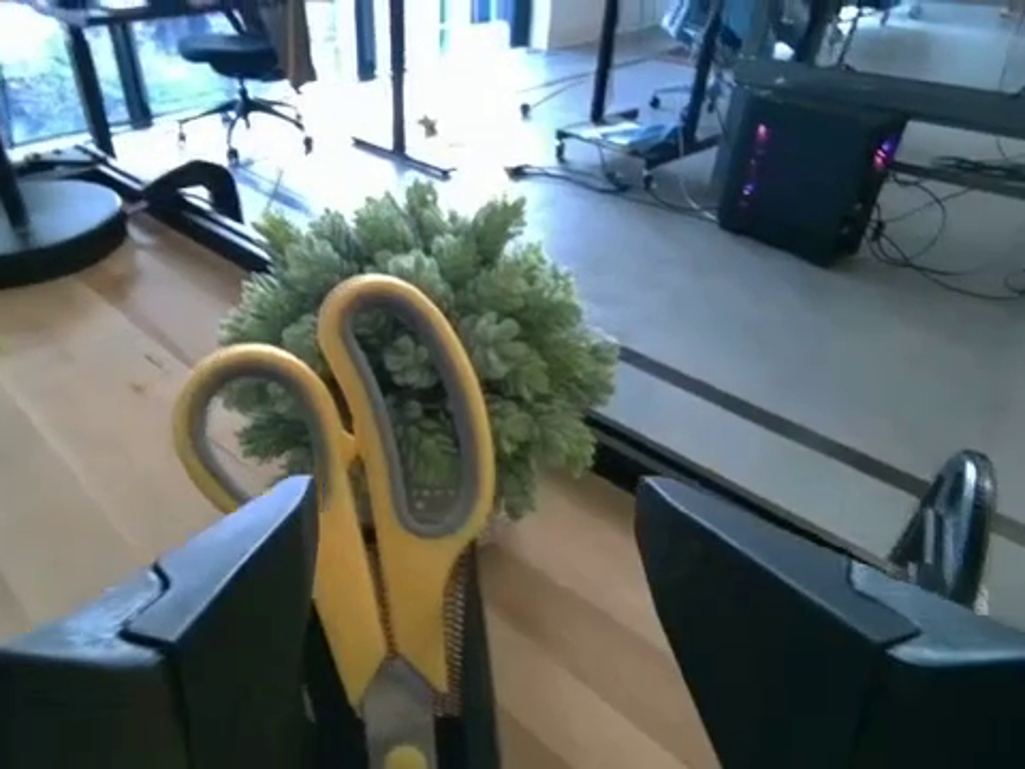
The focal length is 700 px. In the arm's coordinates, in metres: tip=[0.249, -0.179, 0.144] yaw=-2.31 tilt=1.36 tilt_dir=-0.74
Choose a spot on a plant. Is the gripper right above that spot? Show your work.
Plant: pixel (541, 342)
Where the gripper would land: below the image
Gap right in the image ≈ 0.031 m
Gap up in the image ≈ 0.127 m
Image right, in the arm's axes = (cos(yaw), sin(yaw)) = (cos(-2.31), sin(-2.31)) = (-0.674, -0.739)
Image up, in the arm's axes = (-sin(yaw), cos(yaw)) = (0.739, -0.674)
Move = gap right · image right + gap up · image up = 0.031 · (-0.674, -0.739) + 0.127 · (0.739, -0.674) = (0.073, -0.109) m
New position = tip + move = (0.249, -0.179) + (0.073, -0.109) = (0.322, -0.288) m
Length of the move = √(0.073² + (-0.109)²) = 0.131 m
Lined up (within 0.02 m)? 0.131 ≥ 0.02, so no
